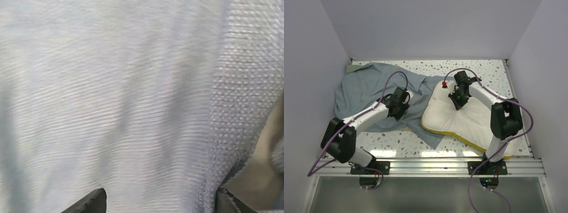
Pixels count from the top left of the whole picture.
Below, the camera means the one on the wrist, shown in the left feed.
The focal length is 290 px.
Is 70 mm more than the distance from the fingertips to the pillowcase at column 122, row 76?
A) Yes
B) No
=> B) No
